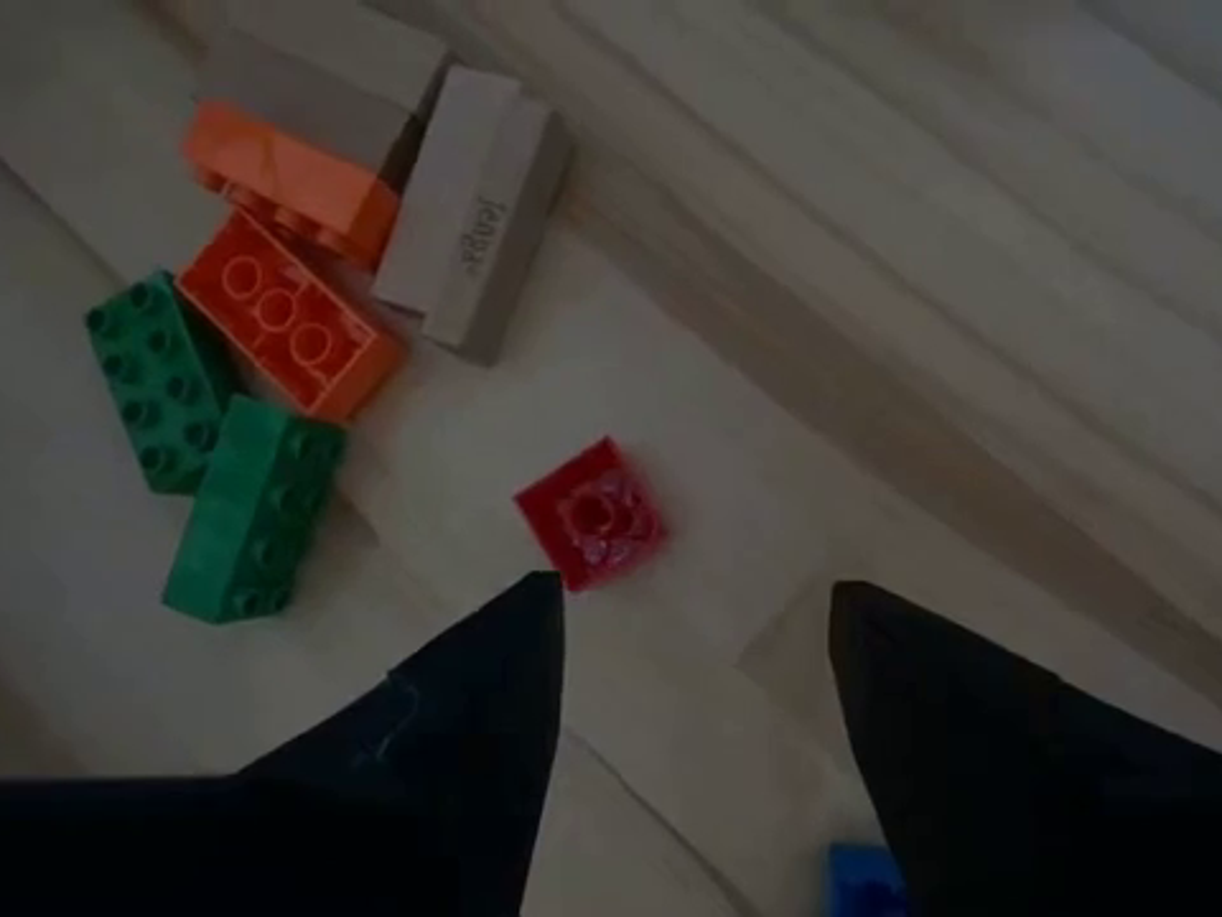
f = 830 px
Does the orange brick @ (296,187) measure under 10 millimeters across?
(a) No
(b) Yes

(a) No

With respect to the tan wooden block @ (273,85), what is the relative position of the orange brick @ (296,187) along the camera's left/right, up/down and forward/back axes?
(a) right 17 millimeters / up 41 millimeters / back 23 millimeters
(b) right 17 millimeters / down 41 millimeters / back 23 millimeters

(b) right 17 millimeters / down 41 millimeters / back 23 millimeters

